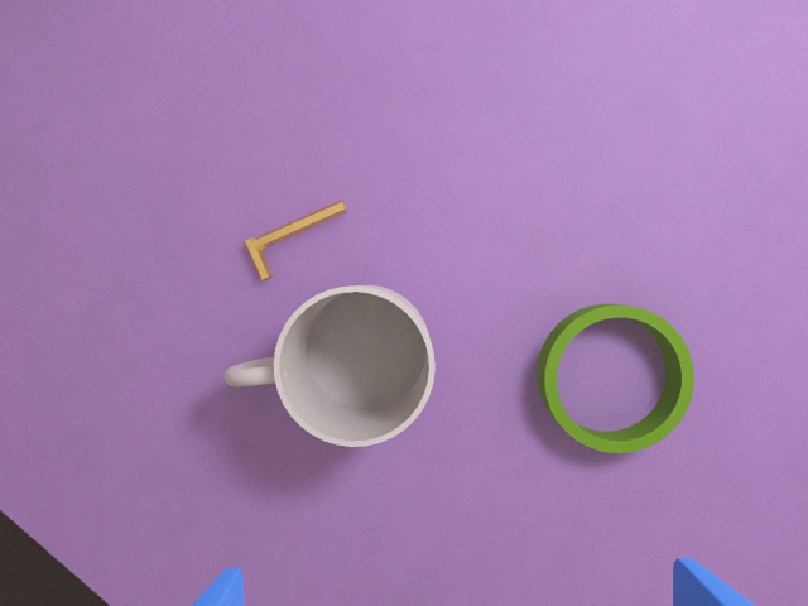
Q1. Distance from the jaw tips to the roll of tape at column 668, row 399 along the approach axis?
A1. That'd be 25.1 cm.

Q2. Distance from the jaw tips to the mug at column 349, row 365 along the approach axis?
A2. That'd be 26.2 cm.

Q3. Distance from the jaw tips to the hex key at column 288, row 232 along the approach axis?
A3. That'd be 26.2 cm.

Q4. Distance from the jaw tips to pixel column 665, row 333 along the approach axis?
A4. That'd be 24.0 cm.

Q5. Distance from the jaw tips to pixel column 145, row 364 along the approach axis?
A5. That'd be 26.8 cm.

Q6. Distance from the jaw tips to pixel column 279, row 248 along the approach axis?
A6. That'd be 26.9 cm.

